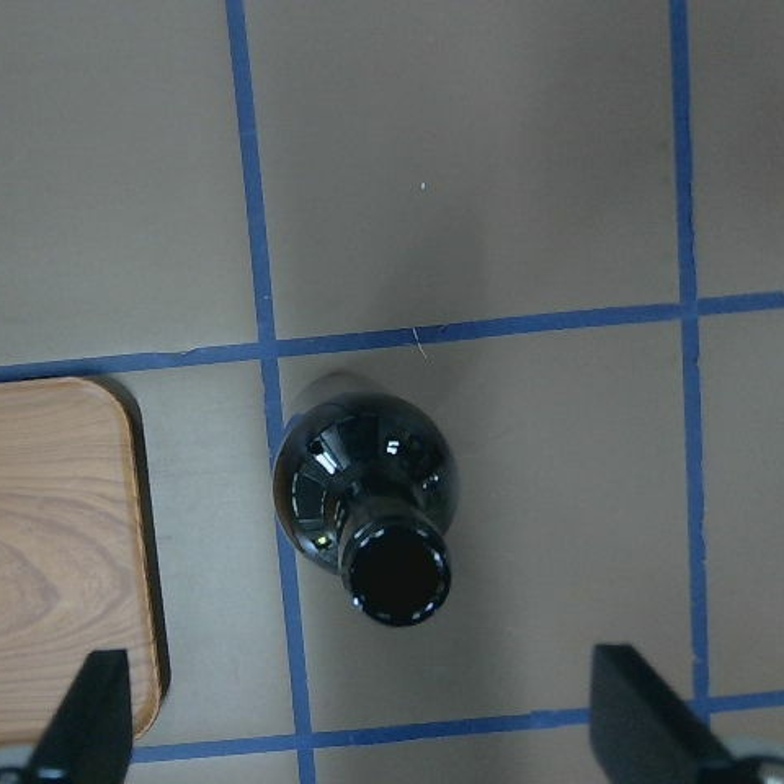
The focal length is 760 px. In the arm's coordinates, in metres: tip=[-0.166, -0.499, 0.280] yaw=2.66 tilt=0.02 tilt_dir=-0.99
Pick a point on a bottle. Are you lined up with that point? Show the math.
Bottle: pixel (363, 466)
Going straight down, the gripper lands at: (347, 600)
Error right in the image ~ 0.010 m
Error up in the image ~ 0.020 m
Image right, in the arm's axes = (cos(yaw), sin(yaw)) = (cos(2.66), sin(2.66)) = (-0.886, 0.463)
Image up, in the arm's axes = (-sin(yaw), cos(yaw)) = (-0.463, -0.886)
Move = error right * image right + error up * image up = 0.010 * (-0.886, 0.463) + 0.020 * (-0.463, -0.886) = (-0.018, -0.013) m
Target = tip + move = (-0.166, -0.499) + (-0.018, -0.013) = (-0.184, -0.512) m
Length of the move = sqrt((-0.018)**2 + (-0.013)**2) = 0.022 m
Lined up (within 0.02 m)? 0.022 >= 0.02, so no
